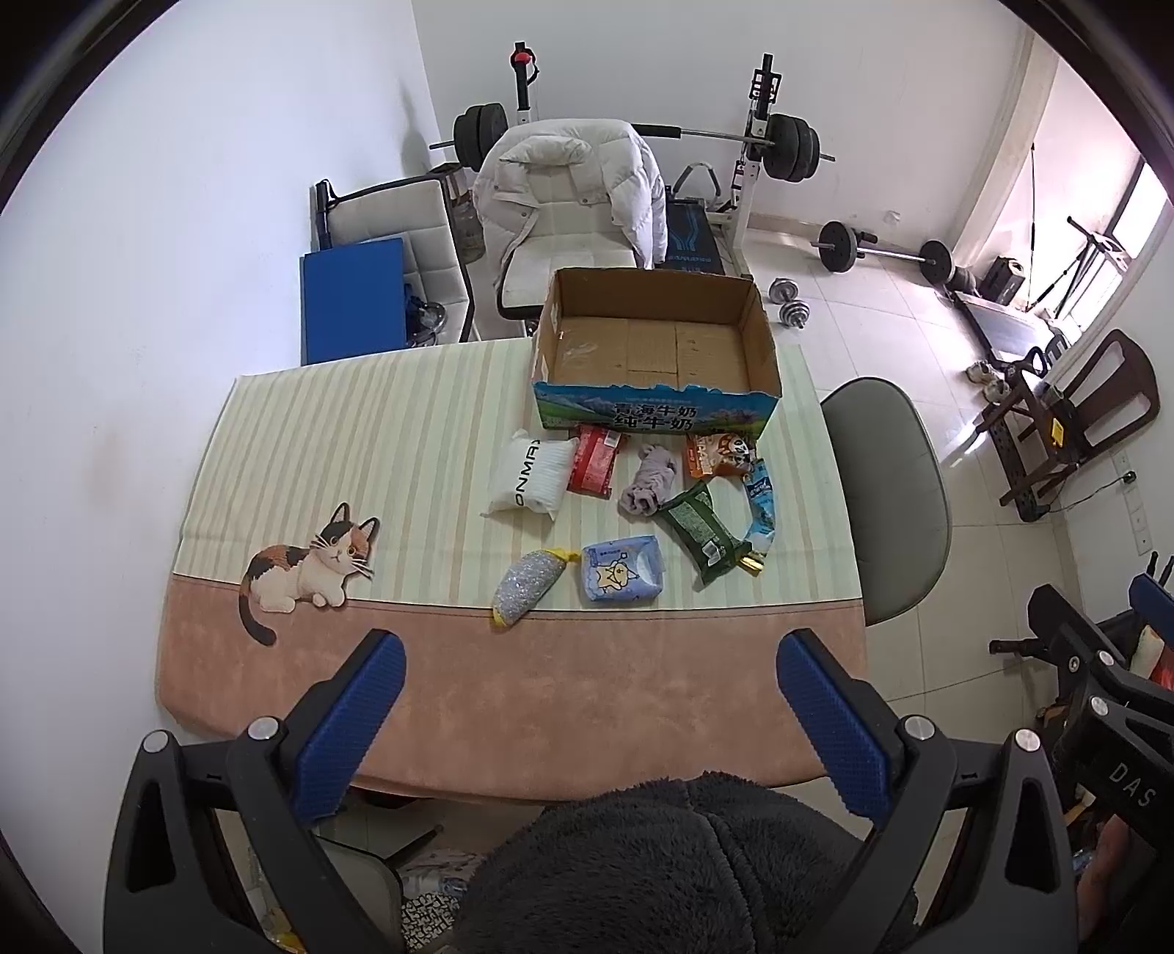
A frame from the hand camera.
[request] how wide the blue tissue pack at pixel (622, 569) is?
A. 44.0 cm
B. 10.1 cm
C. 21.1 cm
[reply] B
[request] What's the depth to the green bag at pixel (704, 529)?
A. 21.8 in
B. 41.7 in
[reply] A
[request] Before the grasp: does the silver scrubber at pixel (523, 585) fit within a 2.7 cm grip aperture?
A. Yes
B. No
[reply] B
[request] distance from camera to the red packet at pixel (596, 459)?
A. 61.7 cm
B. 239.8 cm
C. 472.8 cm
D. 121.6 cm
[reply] A
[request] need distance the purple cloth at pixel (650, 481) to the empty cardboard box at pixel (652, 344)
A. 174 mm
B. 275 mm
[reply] B
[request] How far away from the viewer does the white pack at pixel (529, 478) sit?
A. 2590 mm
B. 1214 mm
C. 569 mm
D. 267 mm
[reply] C
